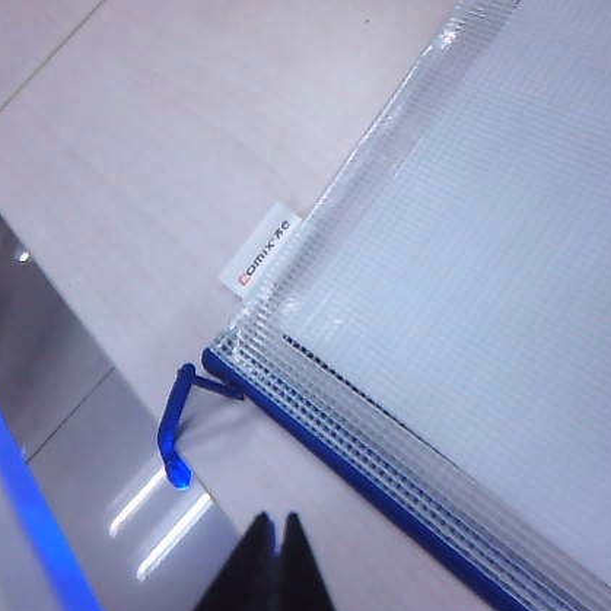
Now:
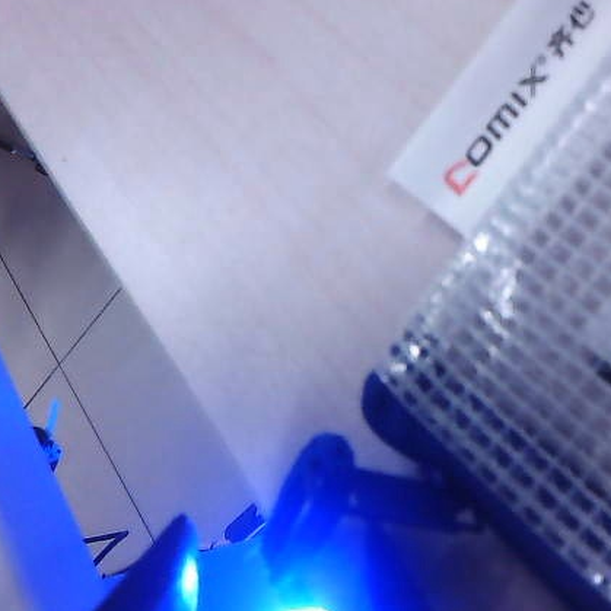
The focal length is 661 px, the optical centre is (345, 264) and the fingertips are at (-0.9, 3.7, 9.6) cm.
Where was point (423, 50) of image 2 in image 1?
[233, 235]
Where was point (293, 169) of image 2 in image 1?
[180, 280]
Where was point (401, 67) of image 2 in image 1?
[224, 241]
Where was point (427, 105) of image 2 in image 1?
[234, 255]
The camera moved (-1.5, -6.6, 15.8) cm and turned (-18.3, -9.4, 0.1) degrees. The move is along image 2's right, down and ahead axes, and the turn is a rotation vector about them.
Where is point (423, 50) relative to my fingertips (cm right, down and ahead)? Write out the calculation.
Same point in image 1: (233, 235)
Lens distortion: small
Without the rotation = (233, 235) rotated by (18.3, 9.4, -0.1) degrees = (339, 15)
Shift in x = 339 - 423 = -84 px
Pixels from centre = 339 - 345 = -6 px
Depth = (focal length * move right - pixels from centre * move ahead) / shift = (661 * (-1.5) - (-6) * 15.8) / (-84) = (-991.5 - (-94.8)) / (-84) = -896.7 / (-84) = 10.7 cm
Right of the camera = (x - centre x) * depth / focal length = (423 - 345) * 10.7 / 661 = 1.3 cm
Down from the camera = (y - centre y) * depth / focal length = (50 - 264) * 10.7 / 661 = -3.5 cm
From the fingertips = (right, down, depth) - fingertips = (1.3, -3.5, 10.7) - (-0.9, 3.7, 9.6) = (2.2, -7.2, 1.1) cm
Would closing now pinch that exact spot? no
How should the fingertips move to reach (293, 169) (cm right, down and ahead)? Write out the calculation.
Same point in image 1: (180, 280)
Lens distortion: small
Without the rotation = (180, 280) rotated by (18.3, 9.4, -0.1) degrees = (288, 65)
Shift in y = 65 - 169 = -104 px
Pixels from centre = 65 - 264 = -199 px
Depth = (focal length * move down - pixels from centre * move ahead) / shift = (661 * (-6.6) - (-199) * 15.8) / (-104) = (-4362.6 - (-3144.2)) / (-104) = -1218.4 / (-104) = 11.7 cm
Right of the camera = (x - centre x) * depth / focal length = (293 - 345) * 11.7 / 661 = -0.9 cm
Down from the camera = (y - centre y) * depth / focal length = (169 - 264) * 11.7 / 661 = -1.7 cm
From the fingertips = (right, down, depth) - fingertips = (-0.9, -1.7, 11.7) - (-0.9, 3.7, 9.6) = (0.0, -5.4, 2.1) cm
Would closing now pinch that exact spot? no
